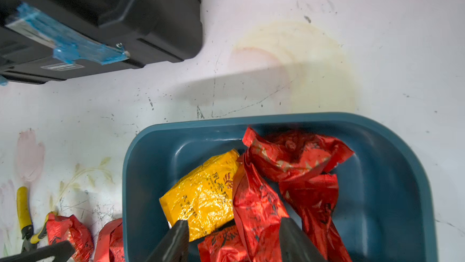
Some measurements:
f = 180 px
Input: What's the gripper-frame vertical offset between the gripper's line and the black plastic toolbox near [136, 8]?
A) down by 10.0 cm
B) up by 10.0 cm
Output: B
Input: How much should the hand move in the plane at right angles to the fingers to point right at the red packet near [223, 253]?
A) left by 0.9 cm, down by 9.2 cm
B) left by 0.9 cm, up by 9.2 cm
Output: A
Input: You're trying to reach the black plastic toolbox. Move left or right?
A) right
B) left
Output: B
Input: Tell me the along-axis distance from the gripper's tips to the shallow teal-blue plastic bin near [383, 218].
A) 2.5 cm
B) 0.9 cm
C) 1.5 cm
D) 4.1 cm
Output: D
Input: Relative to my fingertips, how far to the side is the shallow teal-blue plastic bin?
A) right by 12.6 cm
B) left by 12.6 cm
Output: A
